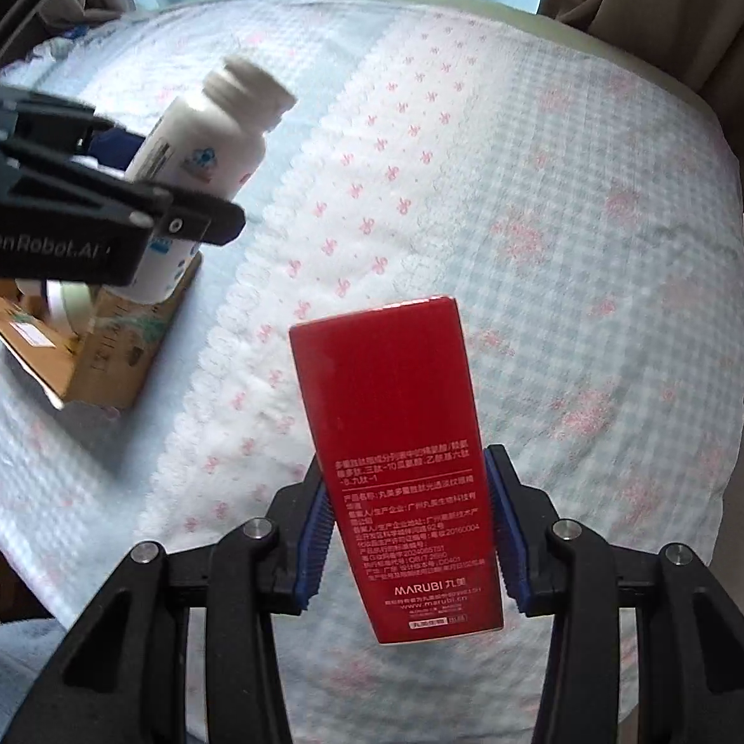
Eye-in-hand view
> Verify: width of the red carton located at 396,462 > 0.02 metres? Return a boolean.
true
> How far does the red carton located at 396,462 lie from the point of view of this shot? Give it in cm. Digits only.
8.7
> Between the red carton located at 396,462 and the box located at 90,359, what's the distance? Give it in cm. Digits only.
27.6
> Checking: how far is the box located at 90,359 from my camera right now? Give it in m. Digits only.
0.223
